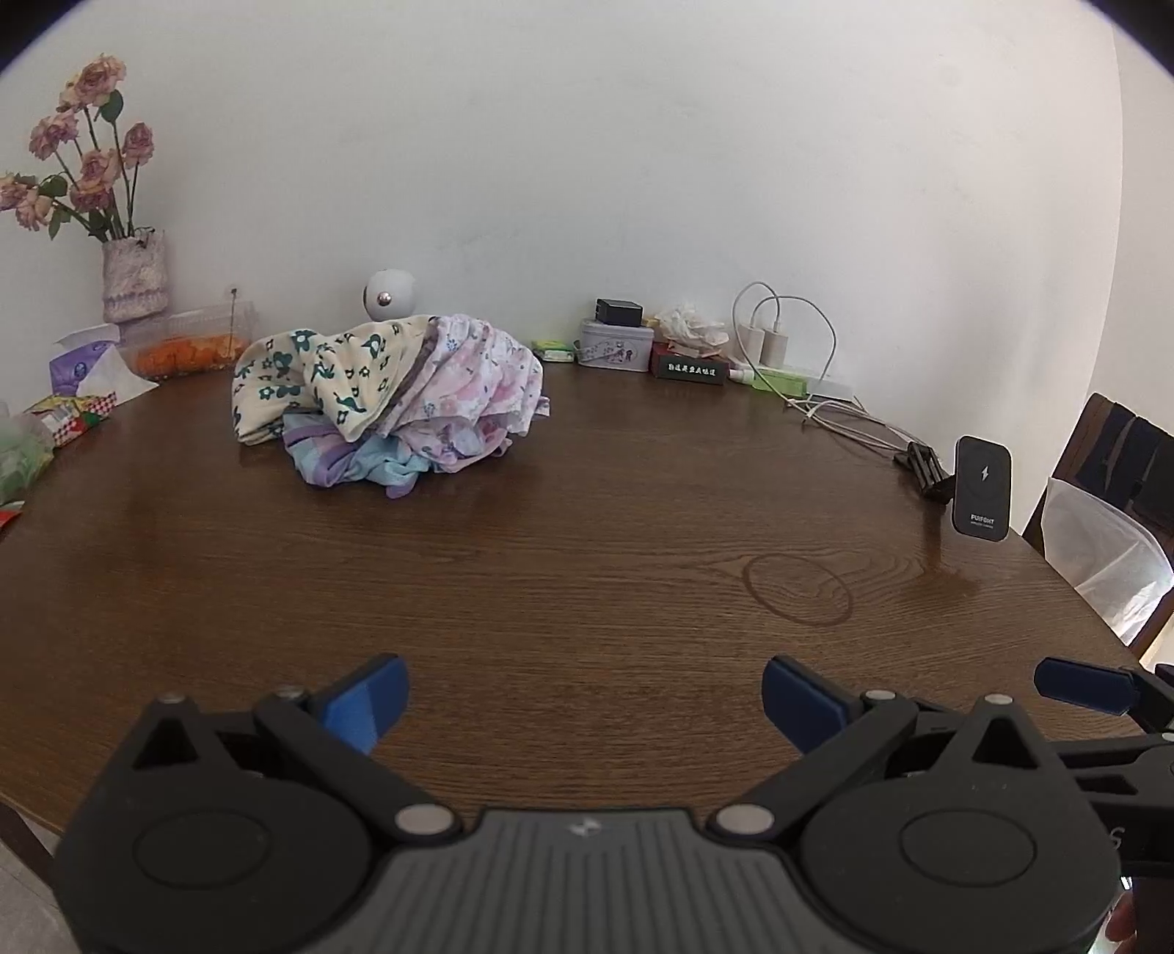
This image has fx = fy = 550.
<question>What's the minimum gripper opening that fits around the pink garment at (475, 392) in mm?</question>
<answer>94</answer>
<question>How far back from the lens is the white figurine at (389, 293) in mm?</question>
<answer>659</answer>
